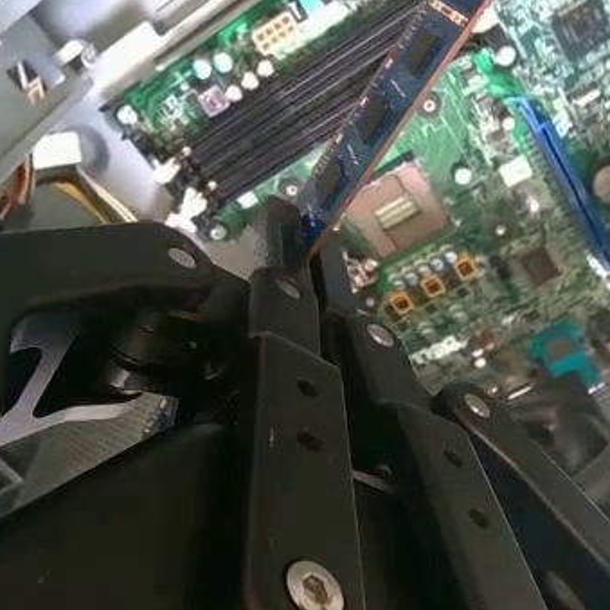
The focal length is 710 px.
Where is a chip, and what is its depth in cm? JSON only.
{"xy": [582, 27], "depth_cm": 30.7}
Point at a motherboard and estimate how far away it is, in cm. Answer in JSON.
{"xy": [578, 177], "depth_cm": 33.1}
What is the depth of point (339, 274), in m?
0.139
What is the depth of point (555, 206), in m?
0.347
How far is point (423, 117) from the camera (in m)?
0.328
